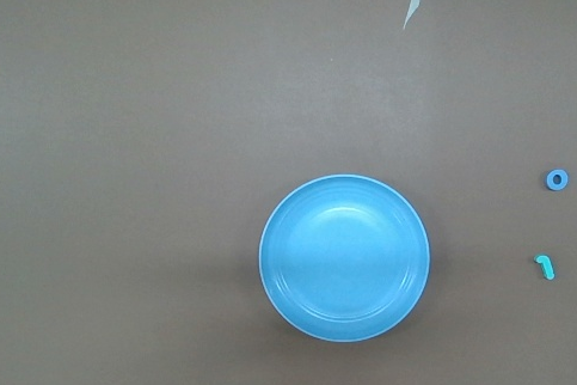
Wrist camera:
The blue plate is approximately twenty centimetres in width.
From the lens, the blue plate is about fifty-five centimetres away.
